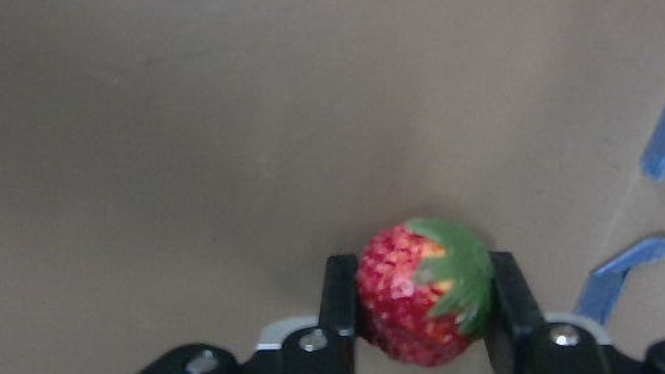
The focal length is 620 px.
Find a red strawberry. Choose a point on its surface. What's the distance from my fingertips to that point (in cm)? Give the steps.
Where the fingertips would meet: at (421, 297), depth ≈ 15.9 cm
Red strawberry: at (423, 278), depth ≈ 12.5 cm
Forward = object depth - fingertip depth = 12.5 - 15.9 = -3.4 cm
Right of the fingertips ≈ -0.2 cm
Down from the fingertips ≈ -1.2 cm
Total distance = √(forward² + right² + down²) = √((-3.4)² + (-0.2)² + (-1.2)²) = 3.6 cm
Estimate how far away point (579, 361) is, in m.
0.105
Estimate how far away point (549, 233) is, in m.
0.150
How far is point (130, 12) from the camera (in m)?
0.130
